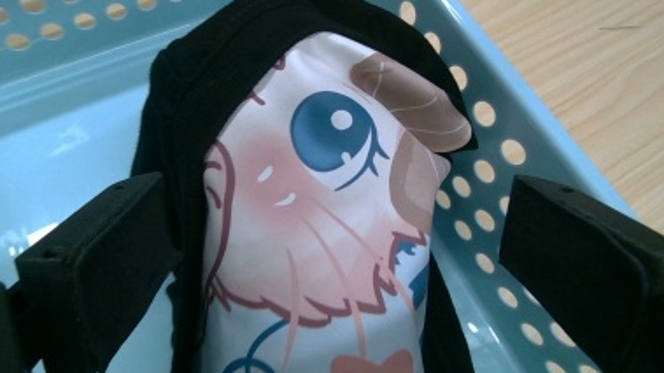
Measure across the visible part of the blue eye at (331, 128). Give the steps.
True size ≈ 2.4 cm
Opposite edges: (316, 92), (353, 181)
Size in the image = √((353 − 316)² + (181 − 92)²) = 96 px
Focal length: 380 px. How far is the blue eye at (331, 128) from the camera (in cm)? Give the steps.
Depth = focal length × true size / size in the image = 380 × 2.4 / 96 = 9.5 cm
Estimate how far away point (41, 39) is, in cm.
17.6
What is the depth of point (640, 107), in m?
0.220
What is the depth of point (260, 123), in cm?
9.6
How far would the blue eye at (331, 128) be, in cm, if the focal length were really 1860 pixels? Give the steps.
Depth = focal length × true size / size in the image = 1860 × 2.4 / 96 = 46.5 cm
